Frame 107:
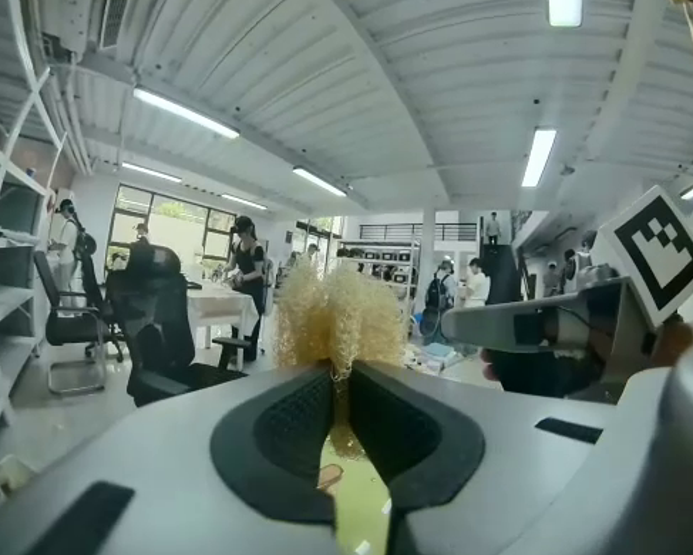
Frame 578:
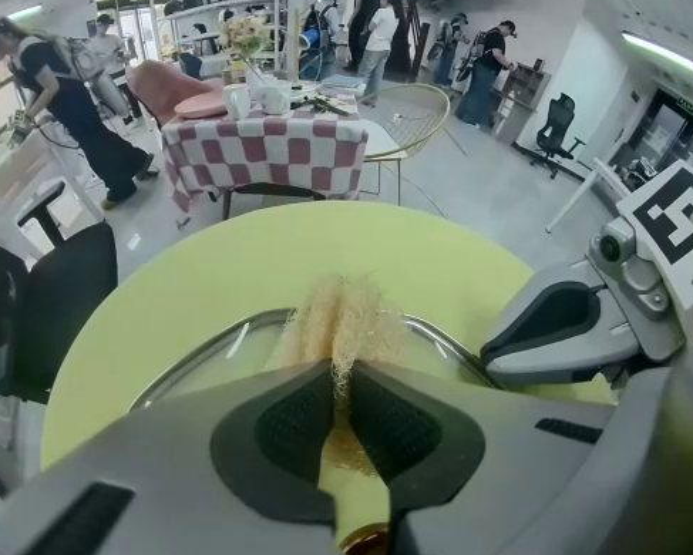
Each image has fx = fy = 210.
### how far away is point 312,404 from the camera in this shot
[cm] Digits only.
9

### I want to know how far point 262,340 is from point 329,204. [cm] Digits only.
16

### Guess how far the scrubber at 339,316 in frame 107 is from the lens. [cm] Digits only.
11

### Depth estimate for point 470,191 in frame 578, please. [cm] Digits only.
169

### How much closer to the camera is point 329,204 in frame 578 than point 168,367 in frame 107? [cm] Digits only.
69

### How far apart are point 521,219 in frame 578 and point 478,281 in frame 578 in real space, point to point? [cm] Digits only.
211

